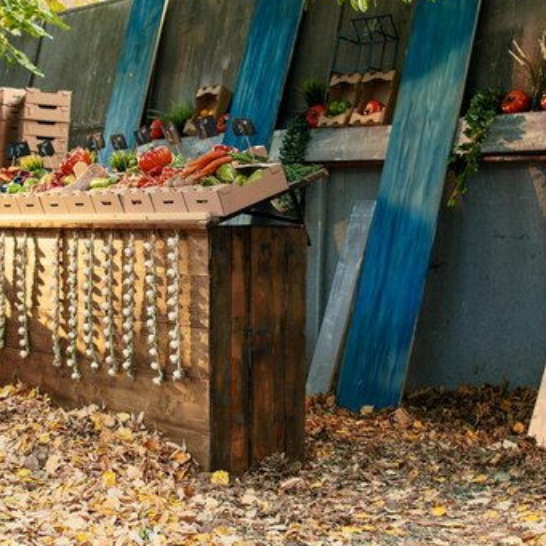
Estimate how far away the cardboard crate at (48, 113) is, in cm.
912.9
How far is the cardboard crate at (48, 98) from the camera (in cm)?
915.6
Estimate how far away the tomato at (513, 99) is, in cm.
759.0
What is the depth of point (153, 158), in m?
6.609
